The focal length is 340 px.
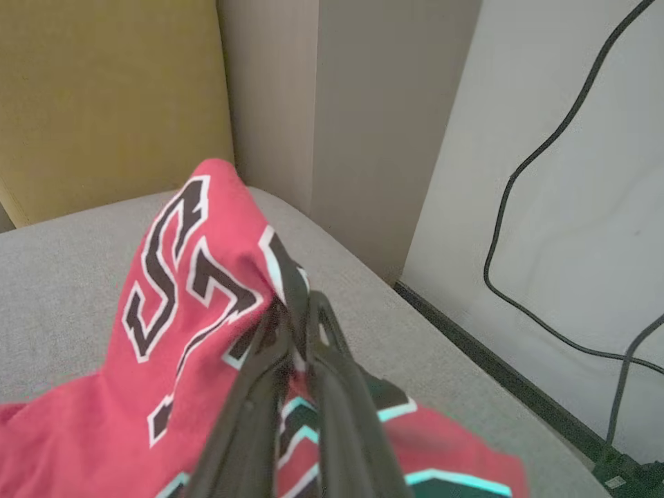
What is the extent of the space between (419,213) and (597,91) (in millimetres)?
269

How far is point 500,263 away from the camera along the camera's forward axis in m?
0.53

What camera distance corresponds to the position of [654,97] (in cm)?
35.1

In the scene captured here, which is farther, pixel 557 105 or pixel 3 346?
pixel 557 105

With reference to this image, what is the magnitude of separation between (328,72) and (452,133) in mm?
243

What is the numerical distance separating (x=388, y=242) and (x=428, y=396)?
40.7 cm

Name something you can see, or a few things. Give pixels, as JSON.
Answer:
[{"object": "cable", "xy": [501, 209]}, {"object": "garment", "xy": [184, 290]}]

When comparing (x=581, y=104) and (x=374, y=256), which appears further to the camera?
(x=374, y=256)

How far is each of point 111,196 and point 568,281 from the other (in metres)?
0.59

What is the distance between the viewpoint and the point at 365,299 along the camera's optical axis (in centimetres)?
25.3

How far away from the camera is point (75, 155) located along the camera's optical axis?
0.36m

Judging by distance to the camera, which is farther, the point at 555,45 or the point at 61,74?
the point at 555,45

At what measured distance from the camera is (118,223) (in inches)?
12.21

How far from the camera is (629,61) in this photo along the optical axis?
0.36 metres

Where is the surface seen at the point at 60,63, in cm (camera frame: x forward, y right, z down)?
(31.2, -26.4, -18.2)

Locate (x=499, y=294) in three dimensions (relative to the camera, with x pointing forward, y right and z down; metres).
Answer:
(0.534, 0.249, 0.070)

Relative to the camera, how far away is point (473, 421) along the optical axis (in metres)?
0.18

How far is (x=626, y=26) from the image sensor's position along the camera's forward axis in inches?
13.42
